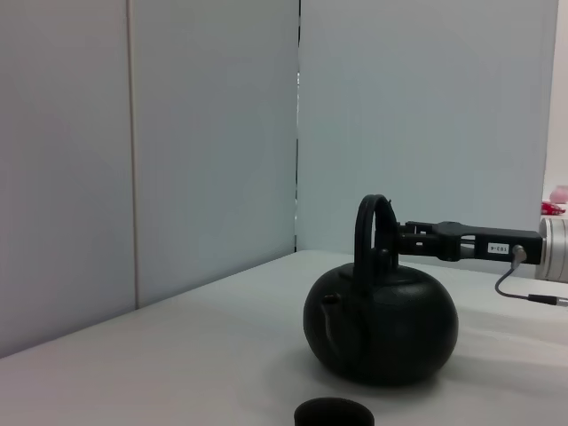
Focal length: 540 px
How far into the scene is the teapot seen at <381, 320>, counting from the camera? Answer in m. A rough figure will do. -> 0.43
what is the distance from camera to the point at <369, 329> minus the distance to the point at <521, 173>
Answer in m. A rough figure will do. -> -0.40
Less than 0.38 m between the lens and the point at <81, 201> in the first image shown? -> no
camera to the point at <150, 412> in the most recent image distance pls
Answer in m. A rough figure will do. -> 0.41
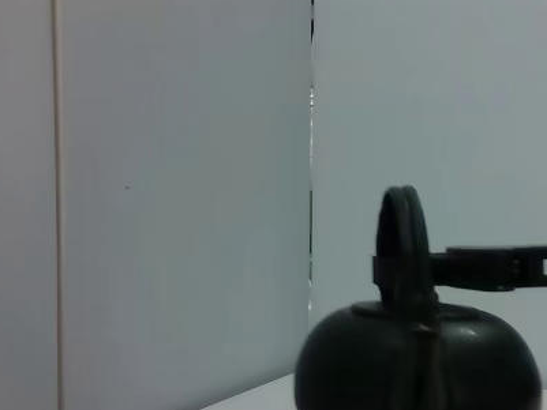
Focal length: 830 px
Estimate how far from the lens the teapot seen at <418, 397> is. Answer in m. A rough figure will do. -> 0.39
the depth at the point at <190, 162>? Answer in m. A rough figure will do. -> 0.77
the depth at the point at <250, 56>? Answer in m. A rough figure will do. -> 0.86
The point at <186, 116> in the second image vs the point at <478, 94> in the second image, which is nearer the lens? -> point at <186, 116> in the second image
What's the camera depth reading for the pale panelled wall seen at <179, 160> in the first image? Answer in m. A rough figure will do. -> 0.70
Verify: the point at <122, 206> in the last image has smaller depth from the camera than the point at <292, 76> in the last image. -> yes
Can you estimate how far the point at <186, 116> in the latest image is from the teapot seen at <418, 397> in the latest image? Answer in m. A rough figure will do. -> 0.43
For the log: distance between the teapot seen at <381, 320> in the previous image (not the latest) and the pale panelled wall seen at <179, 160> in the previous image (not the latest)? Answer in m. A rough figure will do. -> 0.38
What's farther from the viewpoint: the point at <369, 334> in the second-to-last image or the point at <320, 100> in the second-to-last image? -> point at <320, 100> in the second-to-last image
